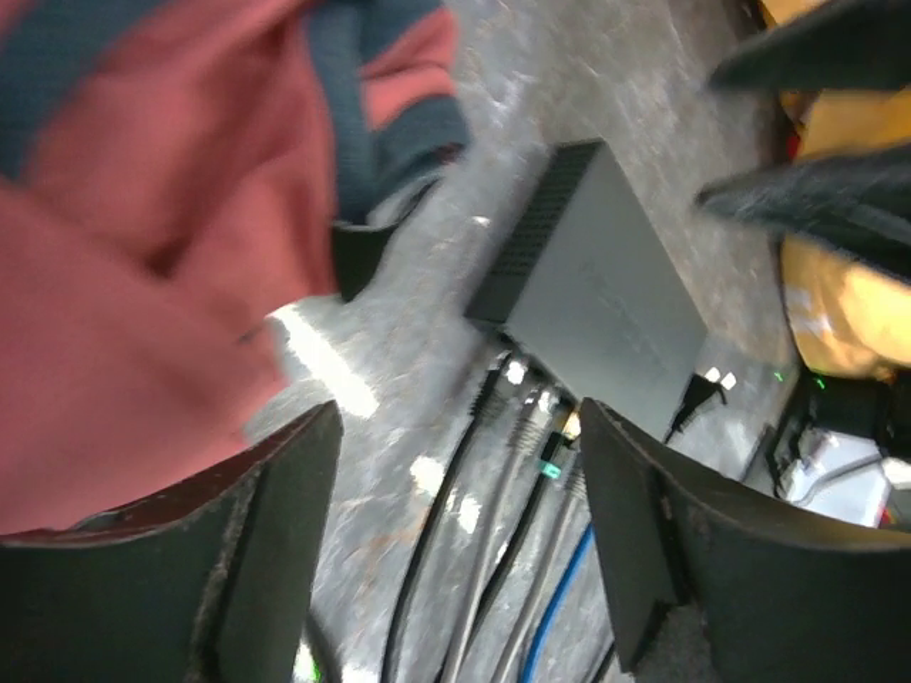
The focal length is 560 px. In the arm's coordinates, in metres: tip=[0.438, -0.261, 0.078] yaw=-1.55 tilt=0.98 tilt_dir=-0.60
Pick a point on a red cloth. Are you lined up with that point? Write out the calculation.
Red cloth: at (168, 214)
Where the gripper would land if it went straight down: (336, 376)
Gap right in the image: about -0.057 m
Gap up in the image: about 0.052 m
Image right, in the arm's axes = (cos(yaw), sin(yaw)) = (cos(-1.55), sin(-1.55)) = (0.021, -1.000)
Image up, in the arm's axes = (-sin(yaw), cos(yaw)) = (1.000, 0.021)
Move = gap right * image right + gap up * image up = -0.057 * (0.021, -1.000) + 0.052 * (1.000, 0.021) = (0.051, 0.058) m
Goal = tip + move = (0.438, -0.261) + (0.051, 0.058) = (0.489, -0.203) m
Distance to move = sqrt(0.051^2 + 0.058^2) = 0.077 m
Lined up (within 0.02 m)? 0.077 >= 0.02, so no
